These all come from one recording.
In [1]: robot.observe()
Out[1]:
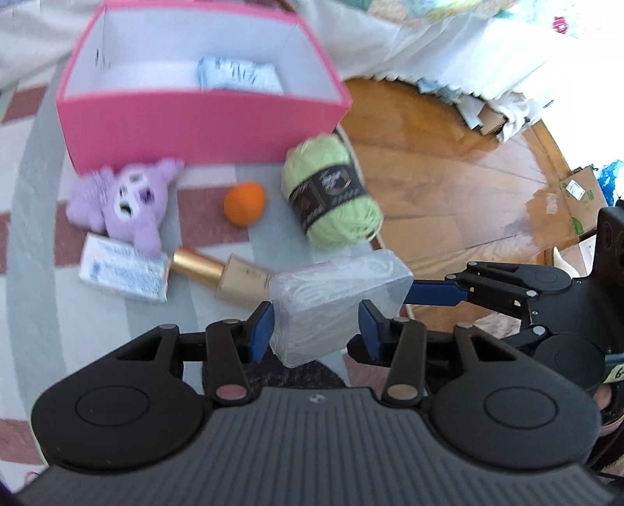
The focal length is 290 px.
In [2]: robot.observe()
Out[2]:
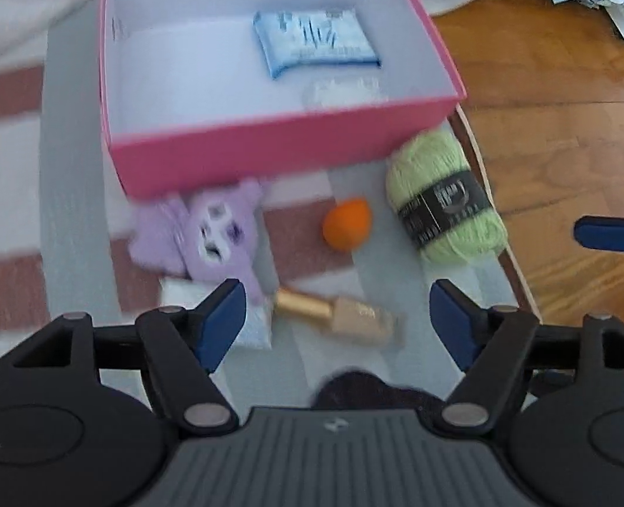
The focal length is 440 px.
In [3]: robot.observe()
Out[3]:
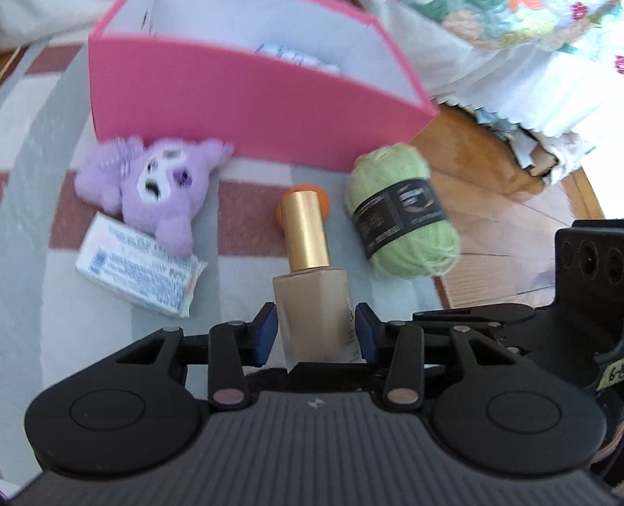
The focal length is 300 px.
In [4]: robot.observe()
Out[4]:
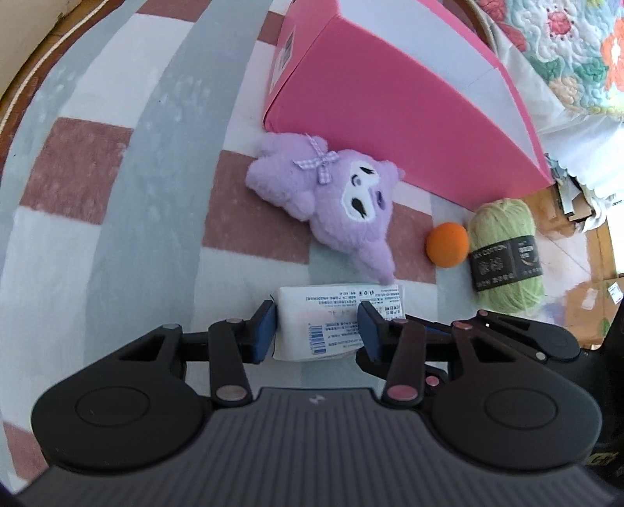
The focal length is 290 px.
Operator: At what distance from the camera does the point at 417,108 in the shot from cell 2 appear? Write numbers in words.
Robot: thirty-three centimetres
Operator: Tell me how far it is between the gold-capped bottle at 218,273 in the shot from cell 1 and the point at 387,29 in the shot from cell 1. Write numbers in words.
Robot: forty-six centimetres
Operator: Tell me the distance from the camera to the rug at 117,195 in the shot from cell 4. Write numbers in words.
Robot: fourteen centimetres
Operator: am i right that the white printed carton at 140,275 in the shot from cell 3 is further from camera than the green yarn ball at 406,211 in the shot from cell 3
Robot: no
